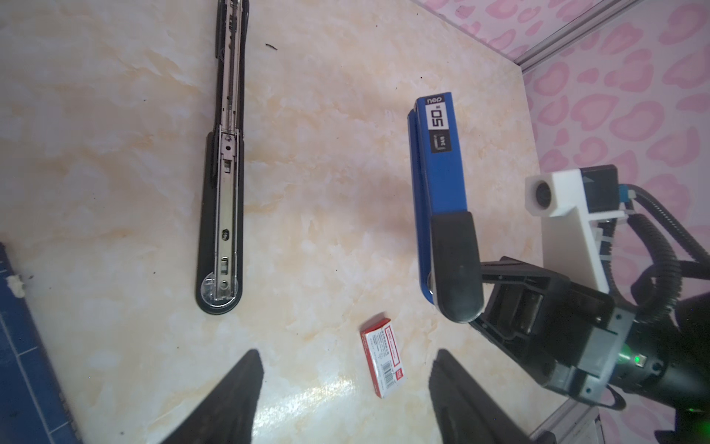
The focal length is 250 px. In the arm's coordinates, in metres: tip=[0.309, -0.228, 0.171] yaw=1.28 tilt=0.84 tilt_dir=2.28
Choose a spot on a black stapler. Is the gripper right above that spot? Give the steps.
Black stapler: at (205, 230)
Where the gripper would land: (252, 314)
Error right in the picture ~ -0.044 m
Error up in the picture ~ 0.068 m
Picture right, in the arm's axes = (cos(yaw), sin(yaw)) = (cos(1.28), sin(1.28)) = (0.287, 0.958)
Picture up, in the arm's axes = (-sin(yaw), cos(yaw)) = (-0.958, 0.287)
Move = error right * picture right + error up * picture up = -0.044 * (0.287, 0.958) + 0.068 * (-0.958, 0.287) = (-0.078, -0.023) m
Target = tip + move = (0.309, -0.228) + (-0.078, -0.023) = (0.231, -0.251) m
Distance to move = sqrt((-0.078)**2 + (-0.023)**2) = 0.081 m
Lined up (within 0.02 m)? 0.081 >= 0.02, so no
